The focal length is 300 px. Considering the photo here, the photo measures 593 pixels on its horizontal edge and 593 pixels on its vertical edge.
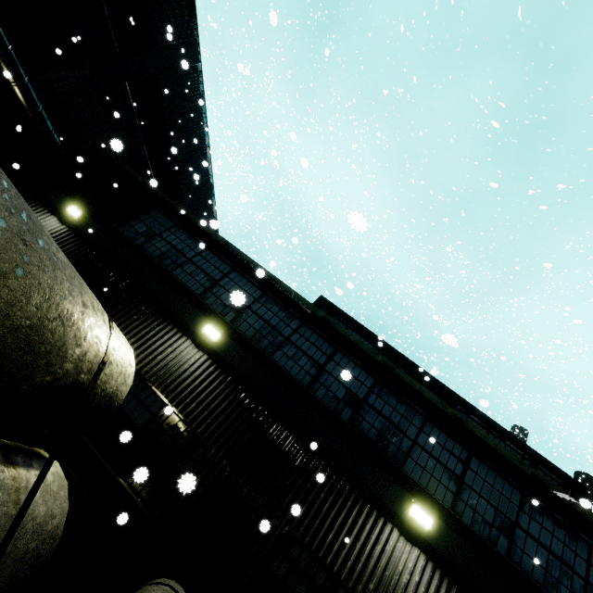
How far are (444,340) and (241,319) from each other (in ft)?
18.6

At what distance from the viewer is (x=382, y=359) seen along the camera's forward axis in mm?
7691

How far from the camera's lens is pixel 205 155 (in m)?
19.1

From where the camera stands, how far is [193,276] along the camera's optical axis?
8664 mm

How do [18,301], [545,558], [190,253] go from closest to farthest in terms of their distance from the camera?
[18,301] < [545,558] < [190,253]

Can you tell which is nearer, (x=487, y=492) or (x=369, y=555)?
(x=369, y=555)

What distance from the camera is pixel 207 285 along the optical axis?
337 inches

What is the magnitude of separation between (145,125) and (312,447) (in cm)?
1716

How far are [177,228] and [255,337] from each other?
4683mm

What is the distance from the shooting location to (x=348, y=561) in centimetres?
543

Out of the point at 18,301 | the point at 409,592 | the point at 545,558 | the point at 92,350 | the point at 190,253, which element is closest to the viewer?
the point at 18,301

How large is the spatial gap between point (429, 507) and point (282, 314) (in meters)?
5.42

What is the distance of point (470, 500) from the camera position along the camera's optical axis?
6.39 meters

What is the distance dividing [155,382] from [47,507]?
315 centimetres

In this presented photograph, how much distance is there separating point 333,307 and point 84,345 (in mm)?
9554

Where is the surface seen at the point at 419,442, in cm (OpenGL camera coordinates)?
(287, -341, -693)

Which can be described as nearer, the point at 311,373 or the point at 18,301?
the point at 18,301

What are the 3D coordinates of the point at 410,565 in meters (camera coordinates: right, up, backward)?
(2.11, -5.01, -5.52)

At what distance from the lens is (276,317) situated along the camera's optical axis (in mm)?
8289

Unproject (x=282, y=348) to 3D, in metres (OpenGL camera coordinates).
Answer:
(-0.38, -1.37, -7.77)

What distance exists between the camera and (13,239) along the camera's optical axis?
248cm

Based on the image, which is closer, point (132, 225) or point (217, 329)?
point (217, 329)

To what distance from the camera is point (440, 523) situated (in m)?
5.96
